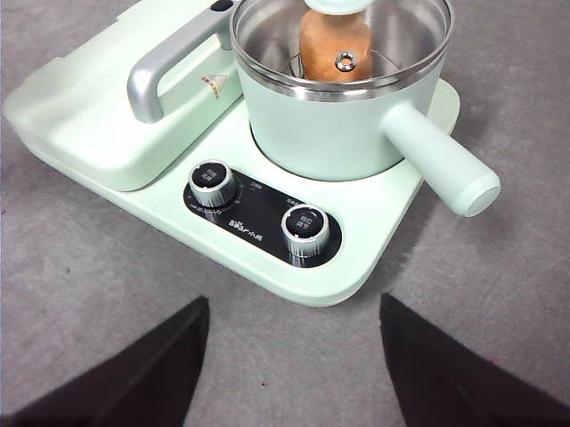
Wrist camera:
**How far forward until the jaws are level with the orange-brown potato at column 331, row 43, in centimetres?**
Close to 20.8 cm.

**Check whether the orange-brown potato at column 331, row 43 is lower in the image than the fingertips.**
No.

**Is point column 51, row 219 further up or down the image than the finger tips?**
Point column 51, row 219 is further up in the image.

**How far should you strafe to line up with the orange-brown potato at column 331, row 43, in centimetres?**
Roughly 2.8 cm right.

